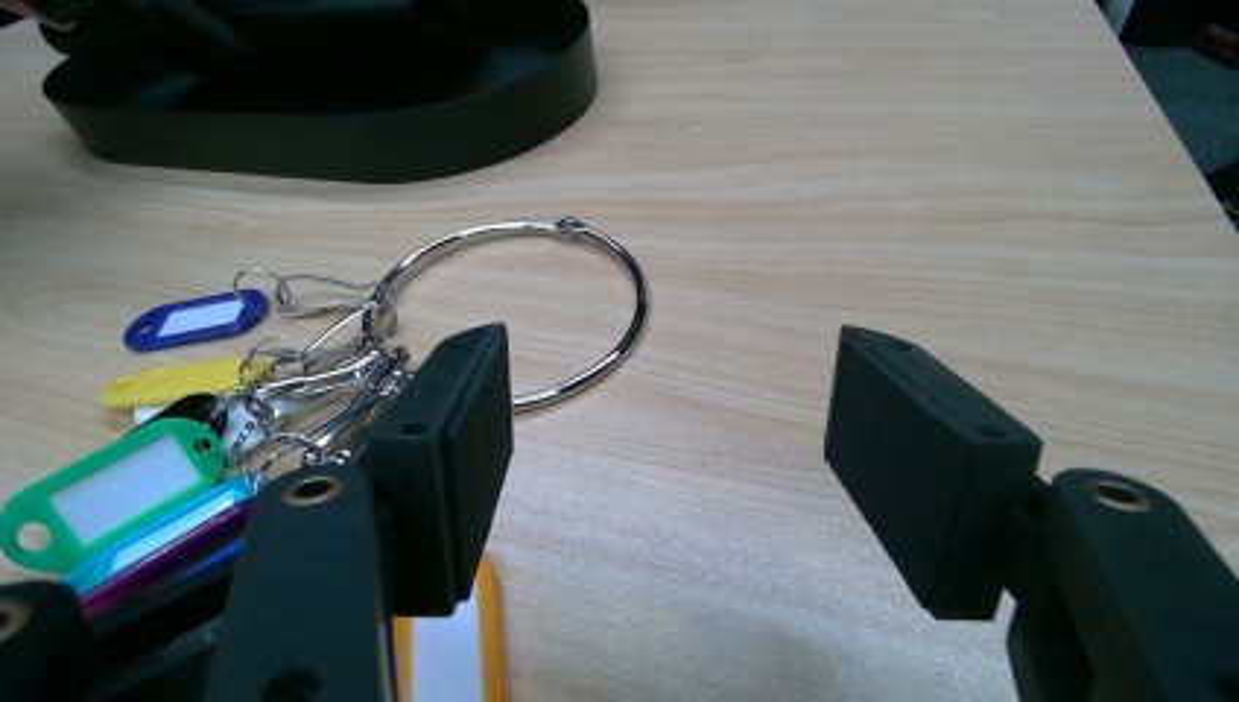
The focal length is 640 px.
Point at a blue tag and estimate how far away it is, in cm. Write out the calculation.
Location: (194, 320)
Edge pixels: (126, 334), (266, 306)
Span in pixels = √((266 − 126)² + (334 − 306)²) = 143 px
Real span ≈ 4.8 cm
Depth = focal length × real span / span in pixels = 640 × 4.8 / 143 = 21.5 cm
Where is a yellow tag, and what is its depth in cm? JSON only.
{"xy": [156, 387], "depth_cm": 18.1}
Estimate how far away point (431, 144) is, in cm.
25.2
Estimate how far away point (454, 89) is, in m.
0.32
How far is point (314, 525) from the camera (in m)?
0.06
